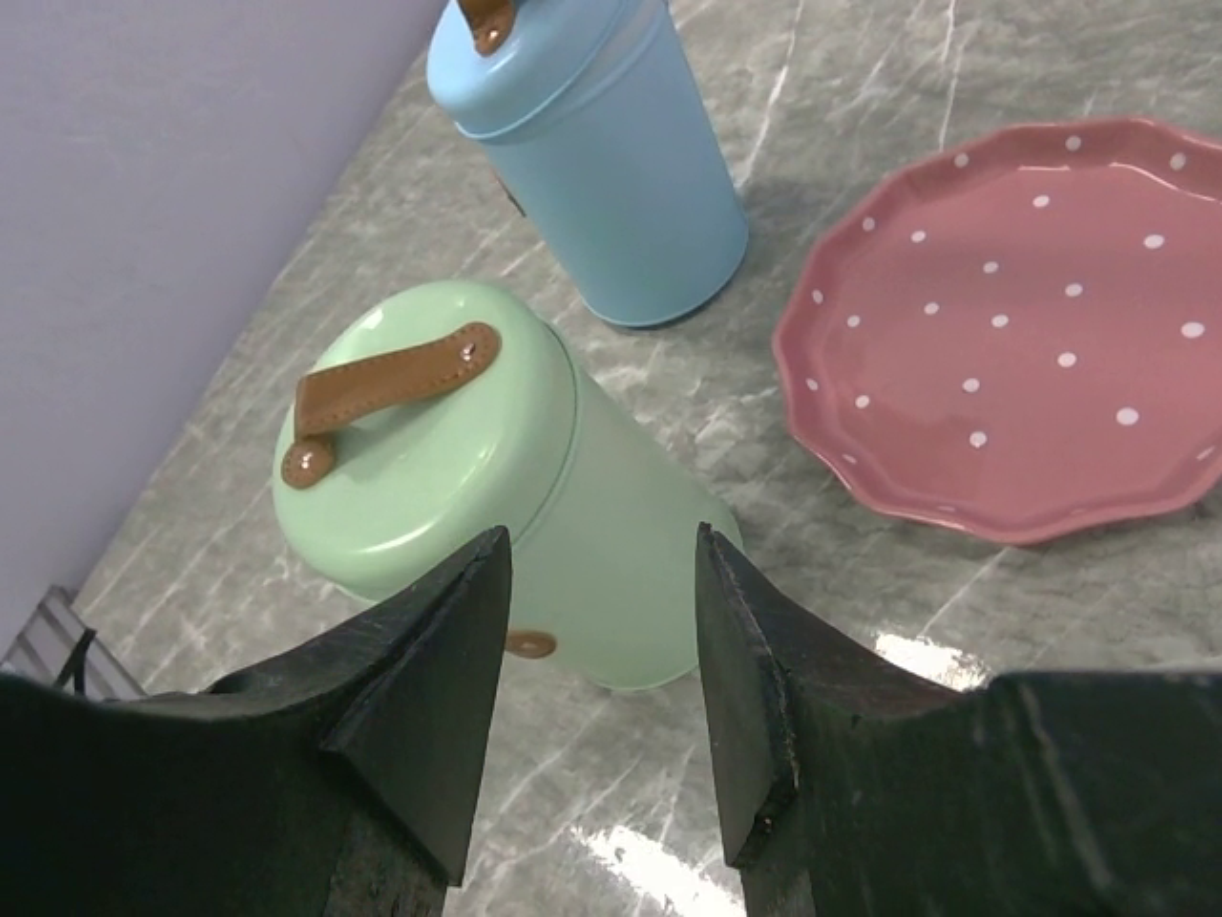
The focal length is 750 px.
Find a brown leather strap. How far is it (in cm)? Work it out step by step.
Location: (337, 396)
Opposite edges: (294, 440), (471, 323)
Size in pixels = √((471 - 294)² + (440 - 323)²) = 212 px
True size ≈ 6.3 cm
Depth = focal length × true size / size in pixels = 750 × 6.3 / 212 = 22.3 cm
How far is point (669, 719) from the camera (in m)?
0.320
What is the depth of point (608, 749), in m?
0.328
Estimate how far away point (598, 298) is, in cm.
41.5
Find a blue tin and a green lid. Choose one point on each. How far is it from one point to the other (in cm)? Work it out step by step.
Blue tin: pixel (583, 109), depth ≈ 30.2 cm
Green lid: pixel (440, 469), depth ≈ 21.3 cm
Difference in the image plane ≈ 14.8 cm
Depth difference = 30.2 - 21.3 = 8.9 cm
Total distance = √(difference in the image plane² + depth difference²) = √(14.8² + 8.9²) = 17.3 cm
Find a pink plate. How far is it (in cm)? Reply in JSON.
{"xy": [999, 339], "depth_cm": 31.0}
